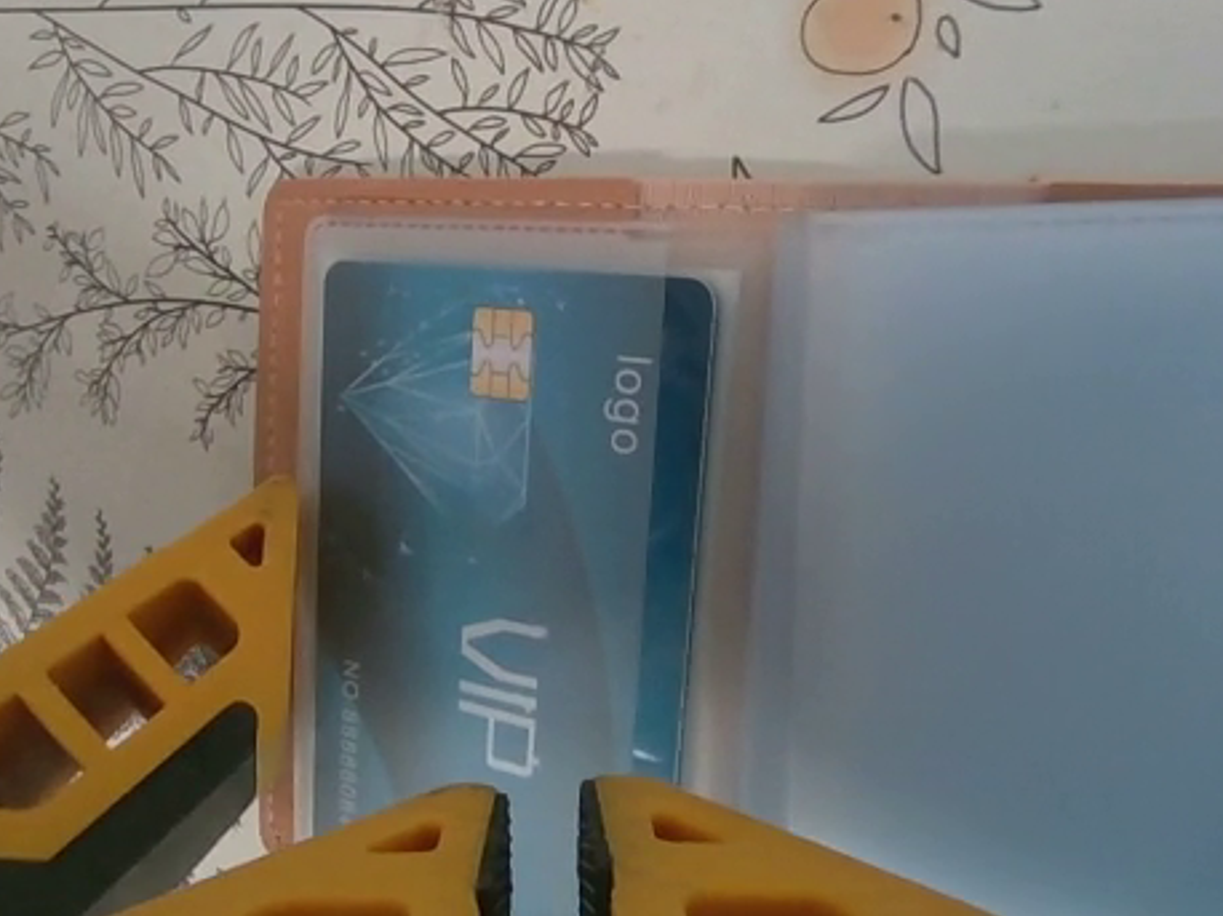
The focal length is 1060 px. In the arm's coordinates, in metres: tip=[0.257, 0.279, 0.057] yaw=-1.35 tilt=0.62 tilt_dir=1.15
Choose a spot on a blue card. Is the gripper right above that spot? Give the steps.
Blue card: pixel (511, 412)
Where the gripper would land: (690, 716)
Gap right in the image ≈ -0.023 m
Gap up in the image ≈ 0.035 m
Image right, in the arm's axes = (cos(yaw), sin(yaw)) = (cos(-1.35), sin(-1.35)) = (0.219, -0.976)
Image up, in the arm's axes = (-sin(yaw), cos(yaw)) = (0.976, 0.219)
Move = gap right × image right + gap up × image up = -0.023 × (0.219, -0.976) + 0.035 × (0.976, 0.219) = (0.029, 0.030) m
Goal = tip + move = (0.257, 0.279) + (0.029, 0.030) = (0.286, 0.309) m
Distance to move = √(0.029² + 0.030²) = 0.042 m
Lined up (within 0.02 m)? 0.042 ≥ 0.02, so no
